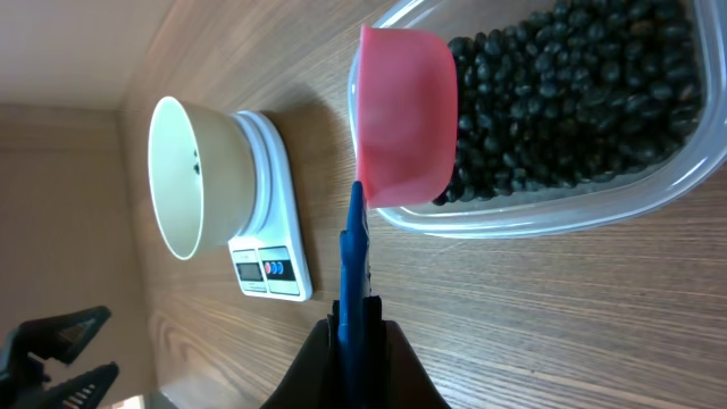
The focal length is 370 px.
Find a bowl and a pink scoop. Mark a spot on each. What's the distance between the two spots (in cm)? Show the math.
Bowl: pixel (200, 153), depth ~ 31.9 cm
Pink scoop: pixel (407, 72), depth ~ 13.2 cm
Gap in the image plane ~ 15.5 cm
Depth gap = 31.9 - 13.2 = 18.7 cm
Distance = sqrt(gap in the image plane**2 + depth gap**2) = sqrt(15.5**2 + 18.7**2) = 24.3 cm
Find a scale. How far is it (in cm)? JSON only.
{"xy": [266, 250], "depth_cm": 41.5}
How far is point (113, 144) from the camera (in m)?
1.006
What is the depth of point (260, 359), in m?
0.512
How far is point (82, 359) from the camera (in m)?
0.918
